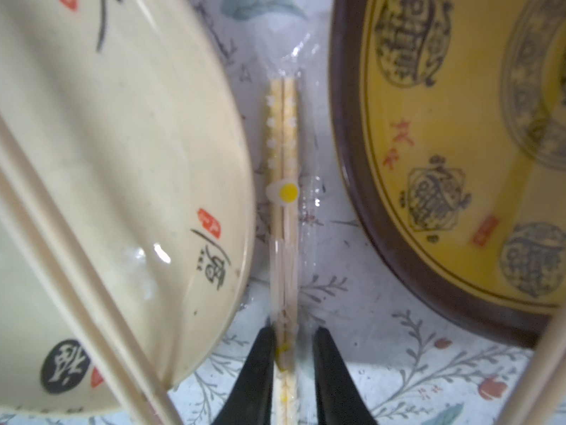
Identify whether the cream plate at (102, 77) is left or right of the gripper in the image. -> left
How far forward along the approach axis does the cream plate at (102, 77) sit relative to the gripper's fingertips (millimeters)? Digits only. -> 14
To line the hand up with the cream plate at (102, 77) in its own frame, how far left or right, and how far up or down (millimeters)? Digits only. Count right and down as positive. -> -56, -89
